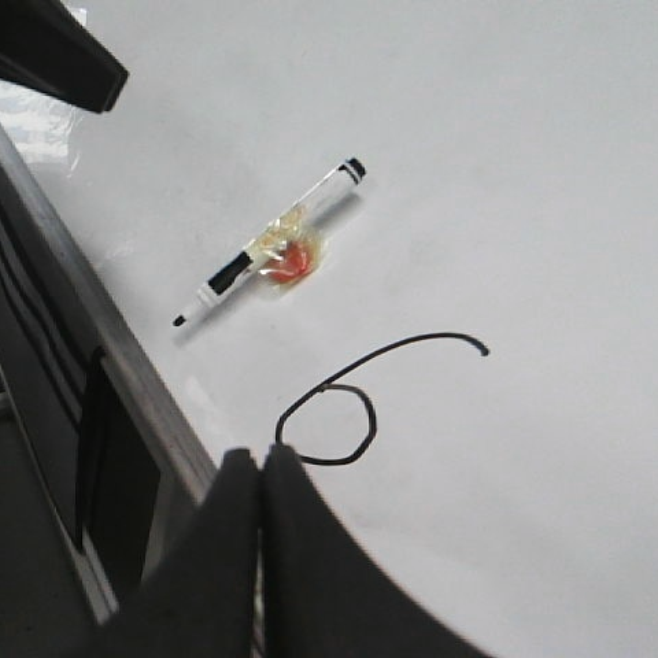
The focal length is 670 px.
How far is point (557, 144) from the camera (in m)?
0.357
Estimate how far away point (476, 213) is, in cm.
35.7
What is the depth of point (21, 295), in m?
0.746
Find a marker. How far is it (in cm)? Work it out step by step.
Location: (342, 178)
Opposite edges: (176, 325), (360, 163)
Apparent size = sqrt((360 - 176)^2 + (325 - 163)^2) = 245 px
Real size ≈ 14.6 cm
Depth = focal length * real size / apparent size = 670 * 14.6 / 245 = 39.9 cm
